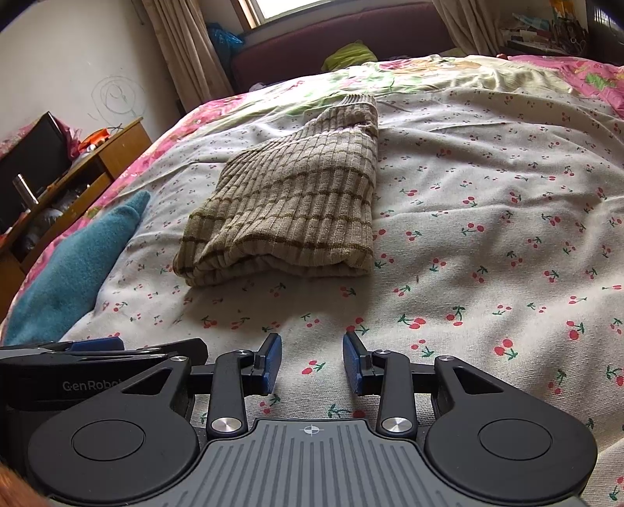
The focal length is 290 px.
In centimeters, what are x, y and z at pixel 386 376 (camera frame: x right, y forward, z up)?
(2.2, 8.0, -3.2)

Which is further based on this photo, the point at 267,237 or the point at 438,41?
the point at 438,41

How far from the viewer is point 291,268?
227 millimetres

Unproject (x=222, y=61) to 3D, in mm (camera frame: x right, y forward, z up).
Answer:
(-720, 1808, 1668)

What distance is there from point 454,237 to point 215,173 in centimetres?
39.3

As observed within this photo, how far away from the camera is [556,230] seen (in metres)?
0.17

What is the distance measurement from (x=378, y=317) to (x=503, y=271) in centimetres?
9.9

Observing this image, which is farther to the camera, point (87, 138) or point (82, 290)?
point (87, 138)

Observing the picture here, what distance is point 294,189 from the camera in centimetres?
24.8

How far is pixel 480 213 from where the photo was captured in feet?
0.67

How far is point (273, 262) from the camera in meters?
0.23

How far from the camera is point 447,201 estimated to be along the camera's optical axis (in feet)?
0.76

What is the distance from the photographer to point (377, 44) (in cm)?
150.3

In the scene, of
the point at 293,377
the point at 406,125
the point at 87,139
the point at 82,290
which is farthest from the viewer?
the point at 87,139

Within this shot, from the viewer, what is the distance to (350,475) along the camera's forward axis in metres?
0.04

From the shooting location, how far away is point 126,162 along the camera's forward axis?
1214mm

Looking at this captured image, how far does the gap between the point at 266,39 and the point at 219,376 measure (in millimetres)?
2503

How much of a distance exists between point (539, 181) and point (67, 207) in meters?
1.55

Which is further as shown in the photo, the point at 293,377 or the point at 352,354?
the point at 293,377

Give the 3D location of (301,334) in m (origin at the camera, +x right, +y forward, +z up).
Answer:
(-0.008, 0.190, -0.043)

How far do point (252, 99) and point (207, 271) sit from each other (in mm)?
989

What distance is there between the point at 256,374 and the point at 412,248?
159 mm

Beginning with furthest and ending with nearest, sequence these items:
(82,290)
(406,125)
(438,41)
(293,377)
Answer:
(438,41)
(406,125)
(82,290)
(293,377)
